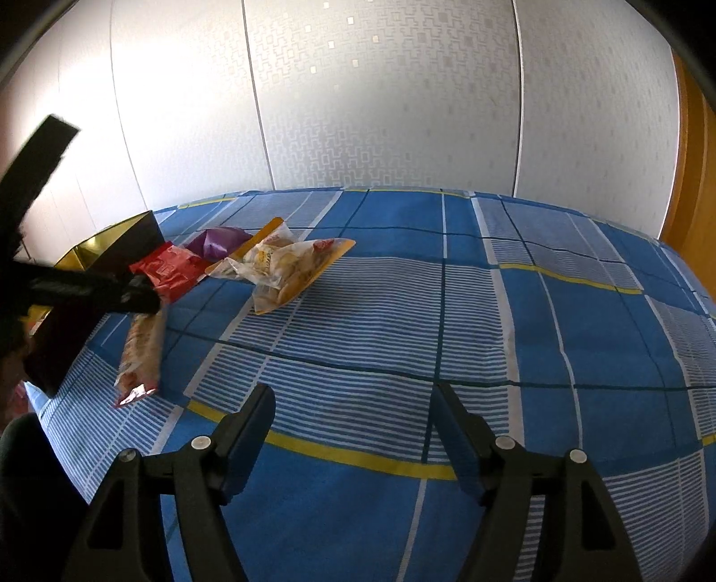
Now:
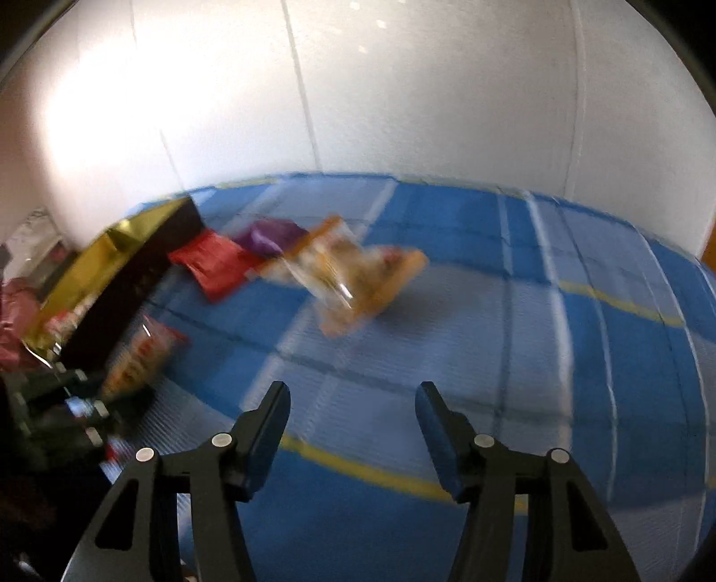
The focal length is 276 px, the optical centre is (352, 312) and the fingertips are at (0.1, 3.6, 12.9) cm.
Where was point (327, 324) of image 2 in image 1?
[262, 308]
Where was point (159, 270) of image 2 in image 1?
[122, 282]
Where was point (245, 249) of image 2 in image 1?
[197, 256]
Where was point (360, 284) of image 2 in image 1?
[293, 272]
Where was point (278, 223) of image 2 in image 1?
[227, 229]
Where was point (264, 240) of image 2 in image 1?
[214, 245]
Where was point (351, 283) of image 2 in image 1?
[285, 270]
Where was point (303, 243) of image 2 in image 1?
[248, 245]
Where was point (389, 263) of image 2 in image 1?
[319, 249]
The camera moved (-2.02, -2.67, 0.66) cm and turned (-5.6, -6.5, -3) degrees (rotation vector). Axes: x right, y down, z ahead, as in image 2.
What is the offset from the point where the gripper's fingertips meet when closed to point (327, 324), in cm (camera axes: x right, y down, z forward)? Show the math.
Same point in image 1: (262, 308)
Lens distortion: small
With the camera's turn undone = (262, 308) rotated by (5.6, 6.5, 3) degrees = (296, 278)
Disparity in y = 278 - 324 = -46 px
Pixels from centre = 278 - 312 = -34 px
Depth = (focal length · move down - pixels from centre · move ahead) / disparity = (276 · (-2.67) - (-34) · 0.66) / (-46) = (-736.92 - (-22.44)) / (-46) = -714.48 / (-46) = 15.5 cm
Right of the camera = (x - centre x) · depth / focal length = (327 - 352) · 15.5 / 276 = -1.4 cm
Down from the camera = (y - centre y) · depth / focal length = (324 - 312) · 15.5 / 276 = 0.7 cm
Offset = (right, down, depth) - fingertips = (-1.4, 0.7, 15.5) - (0.1, 3.6, 12.9) = (-1.5, -2.9, 2.6) cm
Between the fingers? no
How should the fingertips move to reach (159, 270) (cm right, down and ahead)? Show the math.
Same point in image 1: (122, 282)
Lens distortion: too large to triangulate
Estimated depth ≈ 25.4 cm
Right of the camera ≈ -21.8 cm
Down from the camera ≈ -4.8 cm
Offset = (right, down, depth) - fingertips = (-21.8, -4.8, 25.4) - (0.1, 3.6, 12.9) = (-21.9, -8.4, 12.5) cm
Between the fingers? no
